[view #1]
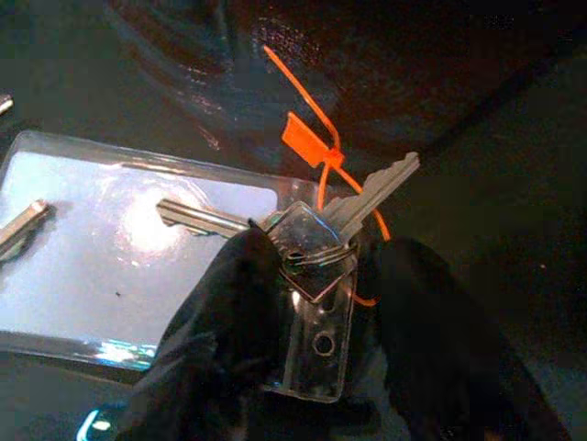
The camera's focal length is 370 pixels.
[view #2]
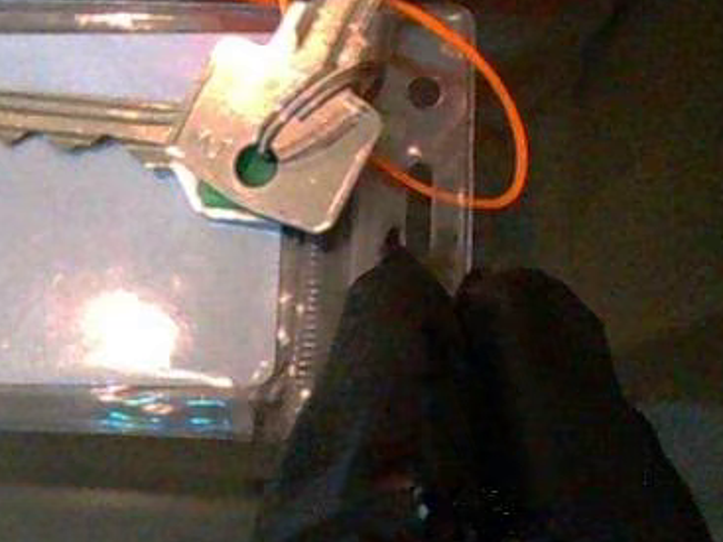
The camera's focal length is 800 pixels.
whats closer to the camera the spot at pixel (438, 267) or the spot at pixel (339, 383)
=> spot at pixel (339, 383)
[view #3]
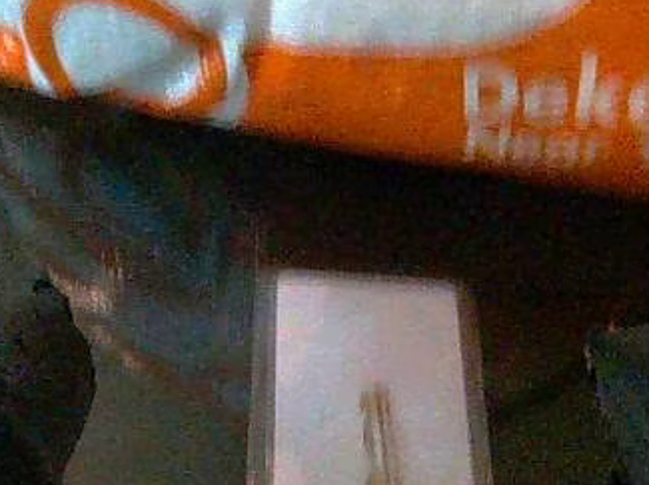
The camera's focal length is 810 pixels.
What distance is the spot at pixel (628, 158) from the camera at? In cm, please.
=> 19.5
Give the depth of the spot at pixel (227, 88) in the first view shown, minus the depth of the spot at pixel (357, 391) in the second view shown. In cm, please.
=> 4.8
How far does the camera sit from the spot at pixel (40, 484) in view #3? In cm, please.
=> 7.8
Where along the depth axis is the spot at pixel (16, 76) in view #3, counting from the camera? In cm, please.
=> 22.0
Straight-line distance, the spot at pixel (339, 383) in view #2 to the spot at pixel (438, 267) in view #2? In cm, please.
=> 3.6
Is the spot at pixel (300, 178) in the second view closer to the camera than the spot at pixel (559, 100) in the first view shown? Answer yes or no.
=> yes
